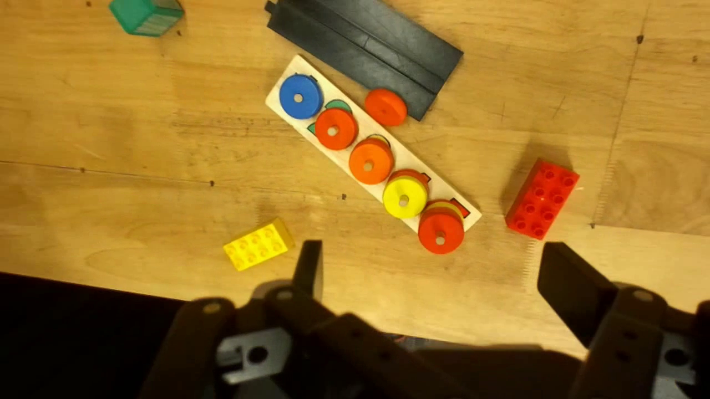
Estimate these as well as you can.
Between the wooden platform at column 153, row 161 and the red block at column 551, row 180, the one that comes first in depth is the red block.
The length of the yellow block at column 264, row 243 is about 6.7 centimeters.
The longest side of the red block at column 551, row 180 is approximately 6.3 centimeters.
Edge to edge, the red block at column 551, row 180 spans 3.5 centimeters.
